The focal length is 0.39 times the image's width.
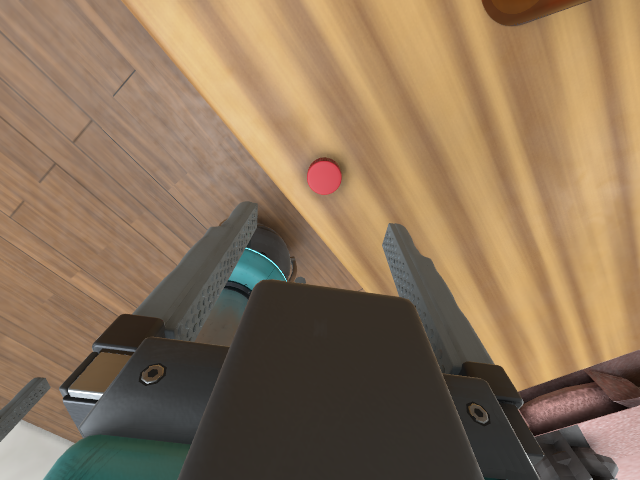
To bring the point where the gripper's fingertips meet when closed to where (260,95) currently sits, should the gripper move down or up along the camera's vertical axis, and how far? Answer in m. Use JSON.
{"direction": "up", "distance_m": 0.120}

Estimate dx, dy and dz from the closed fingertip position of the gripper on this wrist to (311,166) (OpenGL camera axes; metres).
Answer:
(-0.009, 0.060, -0.085)

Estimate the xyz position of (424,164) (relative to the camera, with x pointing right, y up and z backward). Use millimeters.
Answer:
(104, 75, -266)

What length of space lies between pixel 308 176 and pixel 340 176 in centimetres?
3.1

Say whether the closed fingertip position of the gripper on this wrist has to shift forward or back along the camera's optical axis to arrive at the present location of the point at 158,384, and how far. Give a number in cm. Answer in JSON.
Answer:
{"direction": "back", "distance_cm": 11.7}

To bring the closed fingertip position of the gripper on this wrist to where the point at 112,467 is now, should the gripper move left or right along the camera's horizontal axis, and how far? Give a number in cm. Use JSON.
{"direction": "left", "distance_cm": 3.2}

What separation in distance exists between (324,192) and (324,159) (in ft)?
0.103

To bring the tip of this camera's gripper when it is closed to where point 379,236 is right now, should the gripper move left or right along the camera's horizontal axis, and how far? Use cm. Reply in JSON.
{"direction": "right", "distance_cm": 6.7}

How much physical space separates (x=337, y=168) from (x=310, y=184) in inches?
1.19

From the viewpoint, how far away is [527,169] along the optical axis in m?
0.268

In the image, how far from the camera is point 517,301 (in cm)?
34.9

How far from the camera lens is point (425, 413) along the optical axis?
0.032 meters

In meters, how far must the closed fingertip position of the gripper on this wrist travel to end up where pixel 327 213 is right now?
0.126

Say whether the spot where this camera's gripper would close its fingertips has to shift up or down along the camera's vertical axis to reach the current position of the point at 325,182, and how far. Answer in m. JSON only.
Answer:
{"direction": "up", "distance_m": 0.046}

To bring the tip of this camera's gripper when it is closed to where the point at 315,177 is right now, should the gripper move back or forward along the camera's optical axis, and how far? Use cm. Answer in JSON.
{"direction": "forward", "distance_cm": 8.9}

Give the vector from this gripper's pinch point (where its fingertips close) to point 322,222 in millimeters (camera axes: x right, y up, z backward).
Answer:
(2, 10, -129)

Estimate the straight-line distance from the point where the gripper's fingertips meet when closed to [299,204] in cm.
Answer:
12.5

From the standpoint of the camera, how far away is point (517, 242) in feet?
1.009

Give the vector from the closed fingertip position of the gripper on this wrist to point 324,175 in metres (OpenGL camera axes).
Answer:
(0.003, 0.052, -0.088)

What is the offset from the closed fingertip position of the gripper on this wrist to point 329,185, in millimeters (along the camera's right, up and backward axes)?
(8, 44, -93)
